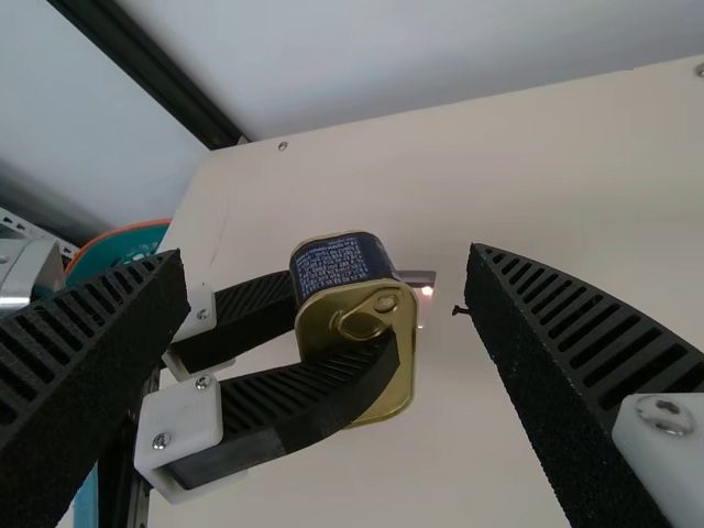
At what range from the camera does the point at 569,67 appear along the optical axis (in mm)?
429

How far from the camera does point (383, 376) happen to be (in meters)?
0.187

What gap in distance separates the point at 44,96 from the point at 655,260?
0.864 meters

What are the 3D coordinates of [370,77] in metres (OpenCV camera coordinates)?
(0.021, -0.224, 0.519)

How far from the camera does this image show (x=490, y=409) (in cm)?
29.7

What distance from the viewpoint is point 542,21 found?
1.323ft

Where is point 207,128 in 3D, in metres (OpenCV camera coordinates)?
(-0.219, -0.204, 0.647)

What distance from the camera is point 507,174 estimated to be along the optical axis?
380 millimetres

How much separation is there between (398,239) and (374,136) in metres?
0.150

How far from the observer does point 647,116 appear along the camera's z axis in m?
0.340

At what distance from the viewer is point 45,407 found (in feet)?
0.223

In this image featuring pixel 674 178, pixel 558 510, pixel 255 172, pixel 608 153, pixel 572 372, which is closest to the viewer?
pixel 572 372

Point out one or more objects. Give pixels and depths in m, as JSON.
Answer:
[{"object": "teal basket", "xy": [132, 243], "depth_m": 0.790}, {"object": "can", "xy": [352, 248], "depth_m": 0.201}]

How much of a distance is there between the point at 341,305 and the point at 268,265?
0.306 meters

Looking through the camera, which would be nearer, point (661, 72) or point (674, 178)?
point (674, 178)

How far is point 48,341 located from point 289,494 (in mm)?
311

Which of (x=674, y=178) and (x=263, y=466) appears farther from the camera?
(x=263, y=466)

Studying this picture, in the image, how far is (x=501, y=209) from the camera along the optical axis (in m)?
0.367
